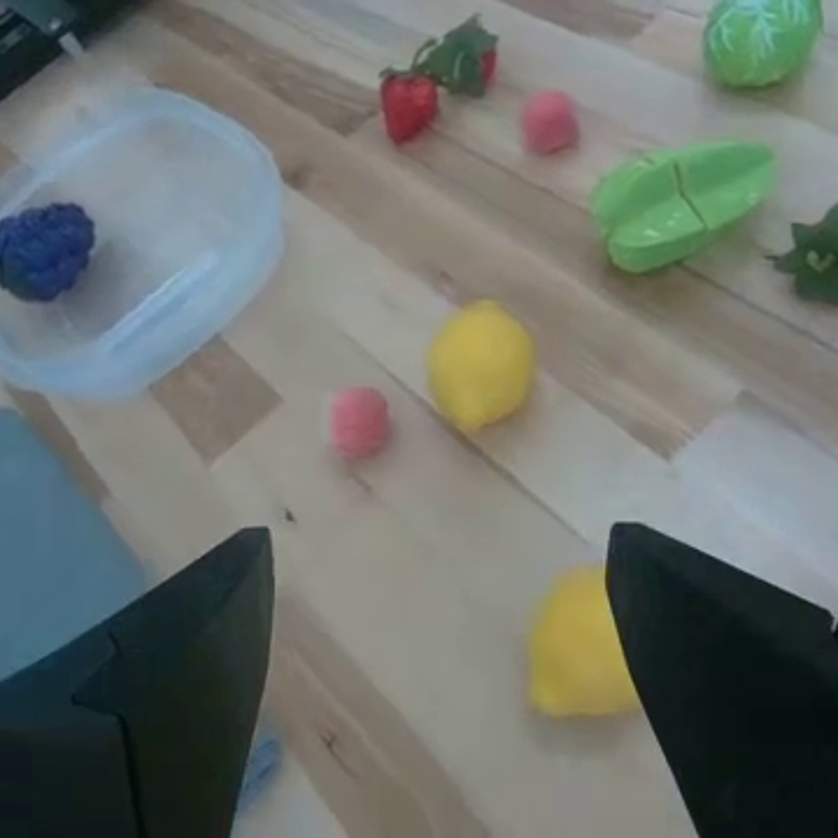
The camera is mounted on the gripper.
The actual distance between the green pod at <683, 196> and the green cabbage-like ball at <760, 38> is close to 9.8 centimeters.
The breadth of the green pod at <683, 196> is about 4.2 centimeters.
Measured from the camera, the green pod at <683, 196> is 30.5 centimeters away.
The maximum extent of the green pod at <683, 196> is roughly 7.4 centimeters.
